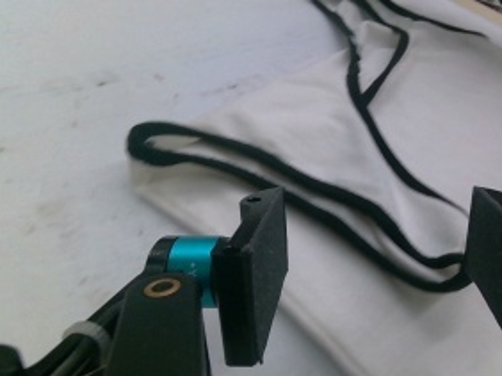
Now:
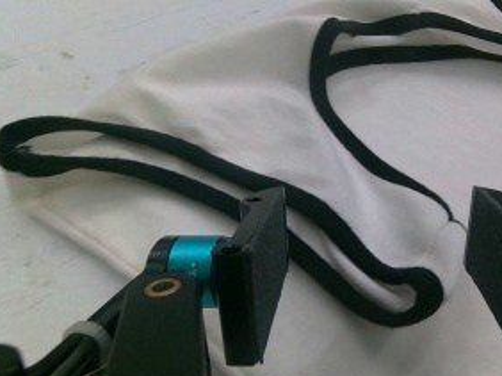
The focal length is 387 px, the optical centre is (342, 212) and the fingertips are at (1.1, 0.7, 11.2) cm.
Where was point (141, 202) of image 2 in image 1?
[230, 194]
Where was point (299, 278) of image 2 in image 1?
[359, 261]
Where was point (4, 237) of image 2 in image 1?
[122, 211]
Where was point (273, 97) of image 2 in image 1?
[329, 124]
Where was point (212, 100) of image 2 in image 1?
[284, 123]
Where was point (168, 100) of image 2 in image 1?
[251, 120]
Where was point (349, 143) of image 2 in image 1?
[391, 162]
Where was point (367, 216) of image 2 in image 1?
[410, 220]
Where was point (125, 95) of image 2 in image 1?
[220, 113]
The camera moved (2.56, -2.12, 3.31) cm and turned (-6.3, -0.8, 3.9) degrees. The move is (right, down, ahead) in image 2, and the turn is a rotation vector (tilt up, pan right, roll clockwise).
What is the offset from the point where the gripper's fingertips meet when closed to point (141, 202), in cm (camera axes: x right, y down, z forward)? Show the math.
In image 1: (230, 194)
Lens distortion: small
Corrected for the turn = (230, 194) rotated by (6.3, 0.8, -3.9) degrees = (232, 159)
Shift in x = 232 - 141 = 91 px
Pixels from centre = 232 - 342 = -110 px
Depth = (focal length * move right - pixels from centre * move ahead) / shift = (387 * 2.56 - (-110) * 3.31) / 91 = (990.72 - (-364.1)) / 91 = 1354.82 / 91 = 14.9 cm
Right of the camera = (x - centre x) * depth / focal length = (141 - 342) * 14.9 / 387 = -7.7 cm
Down from the camera = (y - centre y) * depth / focal length = (202 - 212) * 14.9 / 387 = -0.4 cm
From the fingertips = (right, down, depth) - fingertips = (-7.7, -0.4, 14.9) - (1.1, 0.7, 11.2) = (-8.8, -1.1, 3.7) cm
Is that point where the fingertips would close? no
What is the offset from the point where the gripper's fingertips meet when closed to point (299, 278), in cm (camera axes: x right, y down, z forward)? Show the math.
In image 1: (359, 261)
Lens distortion: small
Corrected for the turn = (359, 261) rotated by (6.3, 0.8, -3.9) degrees = (366, 217)
Shift in x = 366 - 299 = 67 px
Pixels from centre = 366 - 342 = 24 px
Depth = (focal length * move right - pixels from centre * move ahead) / shift = (387 * 2.56 - 24 * 3.31) / 67 = (990.72 - 79.44) / 67 = 911.28 / 67 = 13.6 cm
Right of the camera = (x - centre x) * depth / focal length = (299 - 342) * 13.6 / 387 = -1.5 cm
Down from the camera = (y - centre y) * depth / focal length = (278 - 212) * 13.6 / 387 = 2.3 cm
From the fingertips = (right, down, depth) - fingertips = (-1.5, 2.3, 13.6) - (1.1, 0.7, 11.2) = (-2.6, 1.6, 2.4) cm
Is that point where the fingertips would close? no
